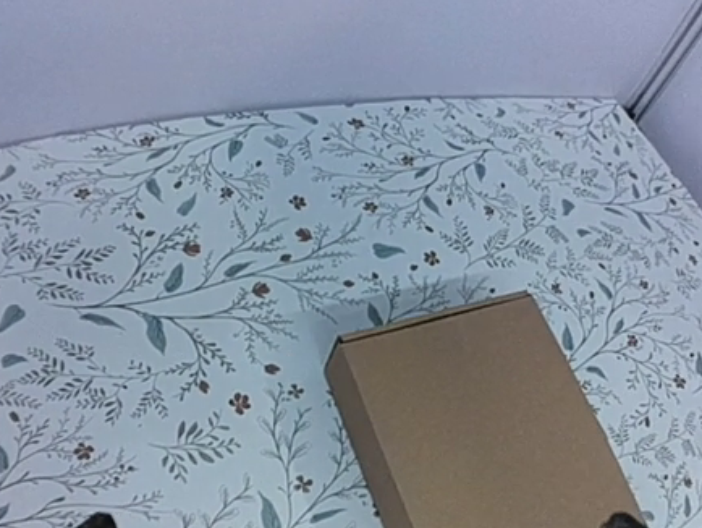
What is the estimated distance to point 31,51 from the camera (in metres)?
0.432

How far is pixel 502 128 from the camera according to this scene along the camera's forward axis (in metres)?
0.692

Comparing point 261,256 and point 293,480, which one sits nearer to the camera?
point 293,480

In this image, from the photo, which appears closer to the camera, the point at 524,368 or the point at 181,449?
the point at 181,449

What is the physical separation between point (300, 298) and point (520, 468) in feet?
0.763

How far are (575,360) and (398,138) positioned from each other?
316 mm

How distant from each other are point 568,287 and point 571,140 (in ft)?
0.874

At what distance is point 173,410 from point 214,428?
34 mm

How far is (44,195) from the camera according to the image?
0.476 meters

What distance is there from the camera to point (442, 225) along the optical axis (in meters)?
0.567

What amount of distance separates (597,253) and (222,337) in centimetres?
43.2

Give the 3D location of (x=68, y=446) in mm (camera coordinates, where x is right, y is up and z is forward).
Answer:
(-211, -135, 360)

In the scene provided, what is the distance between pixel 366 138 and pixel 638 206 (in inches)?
15.04

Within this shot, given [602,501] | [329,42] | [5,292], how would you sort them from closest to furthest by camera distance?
[602,501] → [5,292] → [329,42]

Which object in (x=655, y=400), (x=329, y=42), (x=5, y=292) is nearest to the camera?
(x=5, y=292)

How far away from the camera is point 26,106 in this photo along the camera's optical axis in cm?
47.9

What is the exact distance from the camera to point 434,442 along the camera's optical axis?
0.367 m

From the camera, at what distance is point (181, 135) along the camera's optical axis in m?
0.556

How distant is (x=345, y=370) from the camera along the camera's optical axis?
1.293ft

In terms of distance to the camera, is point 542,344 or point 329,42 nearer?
point 542,344

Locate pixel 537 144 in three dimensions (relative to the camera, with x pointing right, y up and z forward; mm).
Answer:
(247, 158, 692)

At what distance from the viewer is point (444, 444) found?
14.47 inches

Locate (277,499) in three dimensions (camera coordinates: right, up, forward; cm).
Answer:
(-5.5, -17.3, 37.9)
